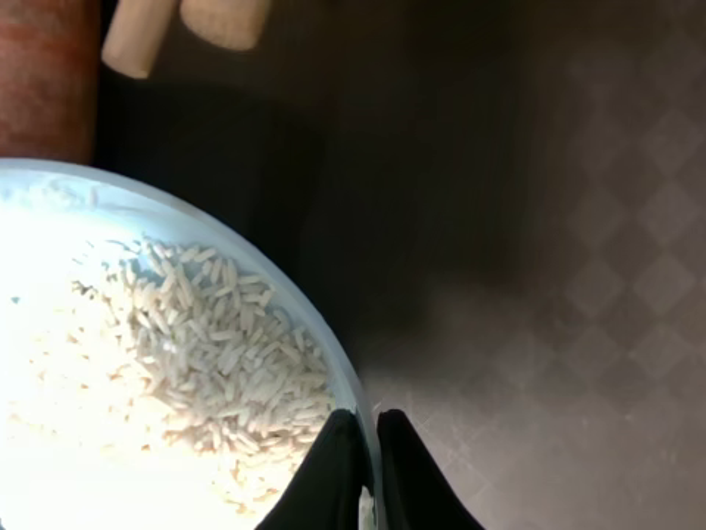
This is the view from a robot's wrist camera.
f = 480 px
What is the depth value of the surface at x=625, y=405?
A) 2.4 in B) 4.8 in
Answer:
B
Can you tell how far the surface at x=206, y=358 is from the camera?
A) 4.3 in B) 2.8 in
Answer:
A
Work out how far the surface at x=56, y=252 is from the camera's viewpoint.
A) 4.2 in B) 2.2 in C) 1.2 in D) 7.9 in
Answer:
A
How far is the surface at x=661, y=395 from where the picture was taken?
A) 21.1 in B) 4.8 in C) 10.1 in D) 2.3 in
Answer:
B
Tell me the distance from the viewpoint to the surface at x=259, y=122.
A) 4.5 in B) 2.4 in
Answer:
A
